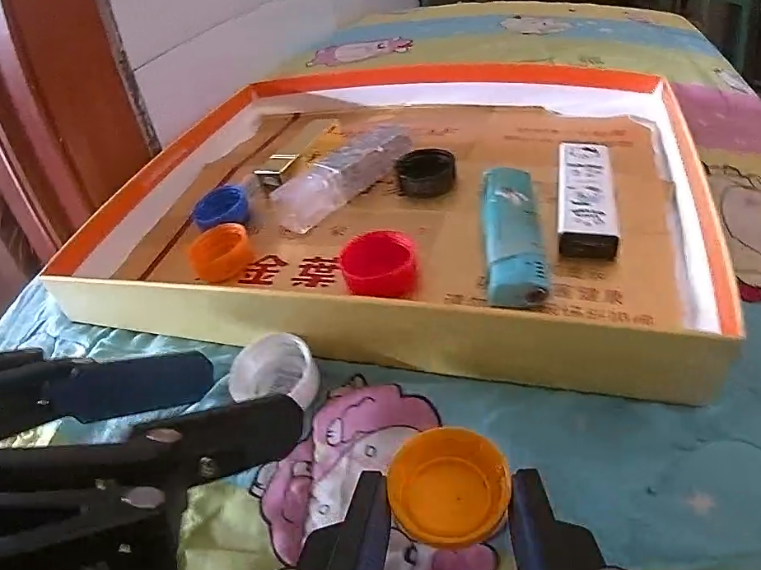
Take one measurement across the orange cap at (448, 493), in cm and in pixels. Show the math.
Actual span ≈ 3.0 cm
Endpoints: (448, 427), (448, 548)
Span in the image = 548 - 427 = 121 px
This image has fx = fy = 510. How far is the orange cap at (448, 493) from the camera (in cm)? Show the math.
Depth = focal length × actual span / span in the image = 510 × 3.0 / 121 = 12.6 cm
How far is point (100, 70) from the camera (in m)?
0.277
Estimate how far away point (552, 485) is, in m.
0.139
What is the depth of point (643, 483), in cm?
13.7
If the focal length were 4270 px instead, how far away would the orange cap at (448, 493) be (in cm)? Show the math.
Depth = focal length × actual span / span in the image = 4270 × 3.0 / 121 = 105.9 cm
